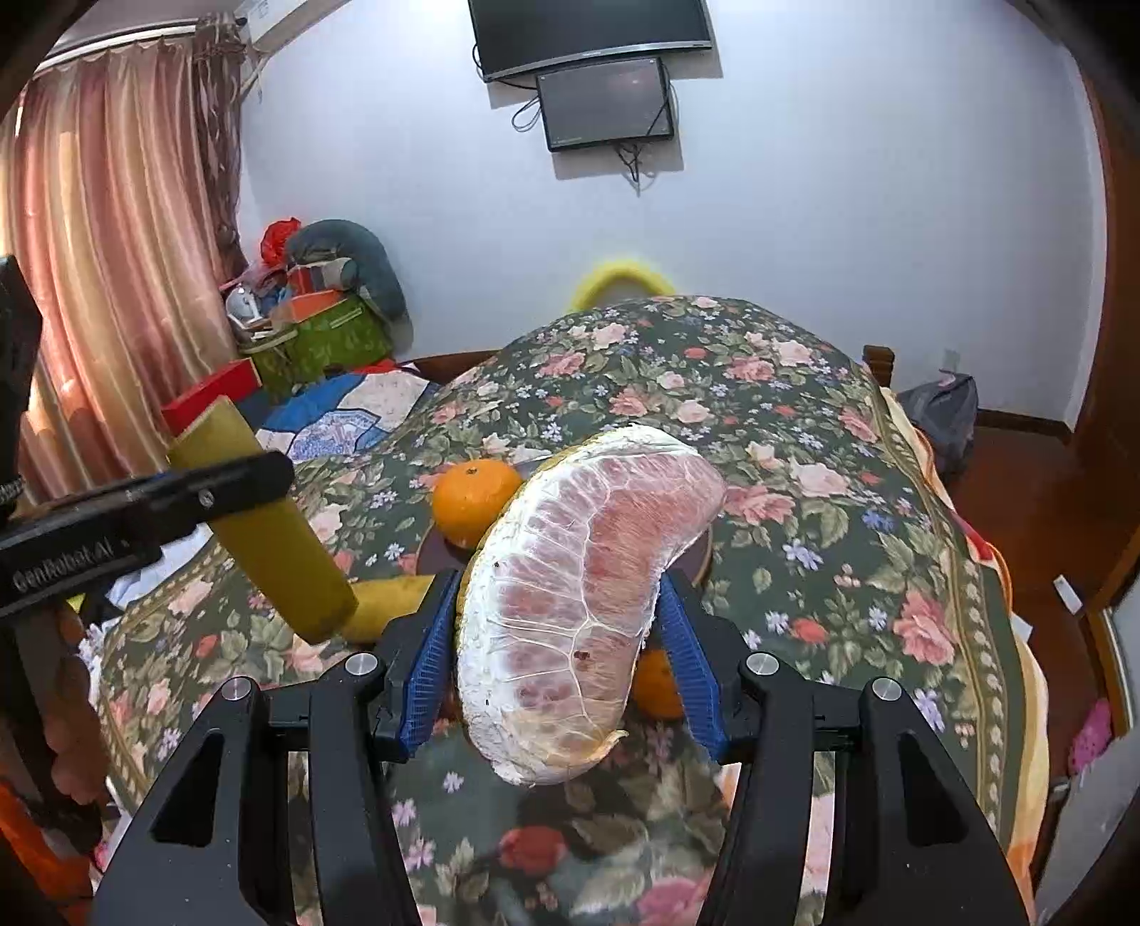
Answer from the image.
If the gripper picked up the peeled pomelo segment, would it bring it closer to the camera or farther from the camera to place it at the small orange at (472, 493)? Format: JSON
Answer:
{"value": "farther"}
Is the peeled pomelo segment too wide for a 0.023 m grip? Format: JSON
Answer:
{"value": true}
